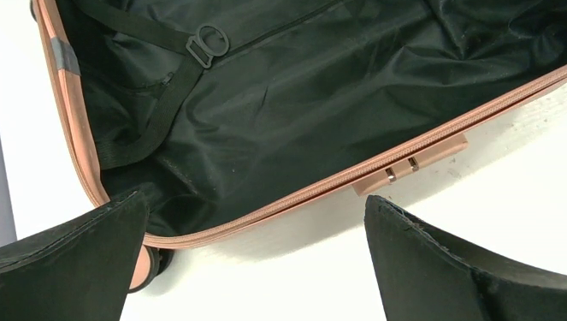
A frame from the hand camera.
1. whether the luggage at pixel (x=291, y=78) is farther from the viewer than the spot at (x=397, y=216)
Yes.
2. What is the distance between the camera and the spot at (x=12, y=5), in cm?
46.5 centimeters.
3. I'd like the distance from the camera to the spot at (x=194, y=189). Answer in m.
0.349 meters.
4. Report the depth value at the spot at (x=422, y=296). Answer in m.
0.096 meters.
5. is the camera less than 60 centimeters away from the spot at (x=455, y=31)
Yes.
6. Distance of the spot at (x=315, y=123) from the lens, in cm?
34.4 centimeters.
